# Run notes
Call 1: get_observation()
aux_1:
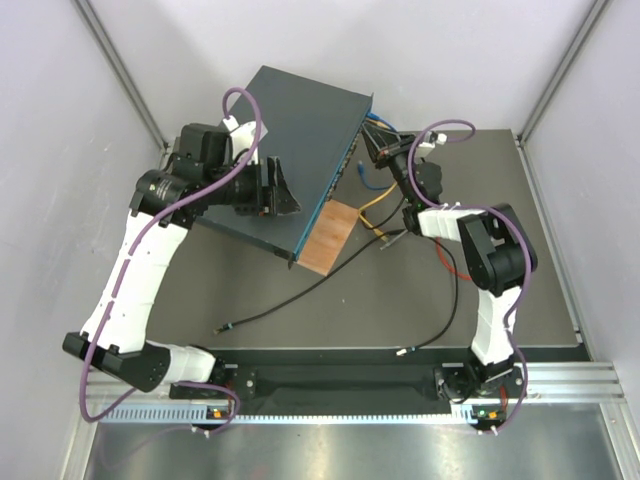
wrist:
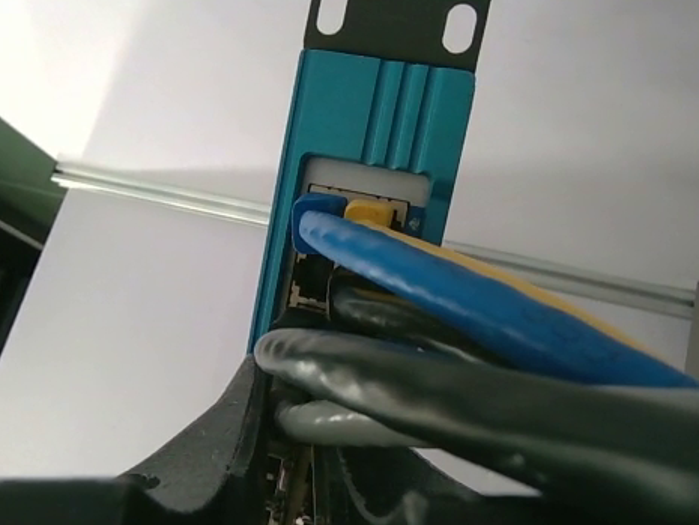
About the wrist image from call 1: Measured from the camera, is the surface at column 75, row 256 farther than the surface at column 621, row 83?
yes

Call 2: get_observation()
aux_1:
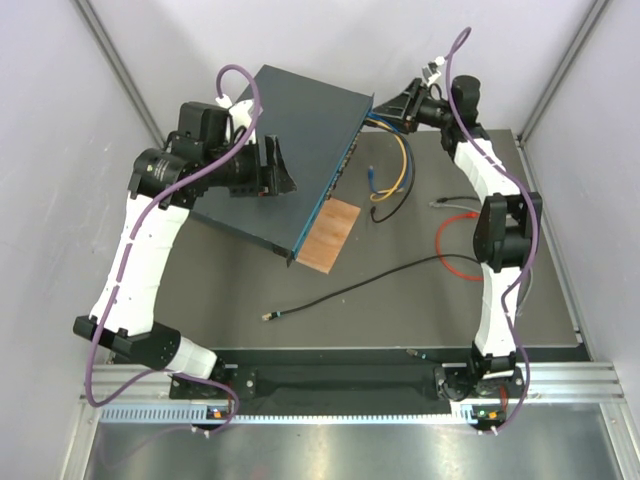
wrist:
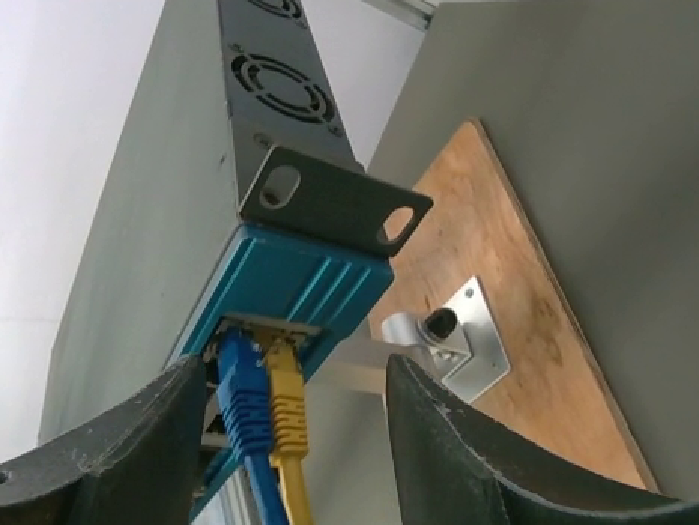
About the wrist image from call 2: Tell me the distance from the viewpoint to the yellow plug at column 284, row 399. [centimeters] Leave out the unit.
14.9

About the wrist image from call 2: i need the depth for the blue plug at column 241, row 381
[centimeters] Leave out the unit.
14.6

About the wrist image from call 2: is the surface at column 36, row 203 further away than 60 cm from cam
yes

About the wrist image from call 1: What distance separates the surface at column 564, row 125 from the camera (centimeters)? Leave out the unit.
48.9

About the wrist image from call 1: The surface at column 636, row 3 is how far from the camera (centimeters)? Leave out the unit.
35.8

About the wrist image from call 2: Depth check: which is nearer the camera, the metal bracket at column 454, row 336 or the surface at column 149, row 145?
surface at column 149, row 145

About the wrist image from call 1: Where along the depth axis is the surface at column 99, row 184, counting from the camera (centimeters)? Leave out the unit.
88.7

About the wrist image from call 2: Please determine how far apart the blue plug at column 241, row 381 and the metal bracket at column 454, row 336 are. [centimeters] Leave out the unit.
36.7

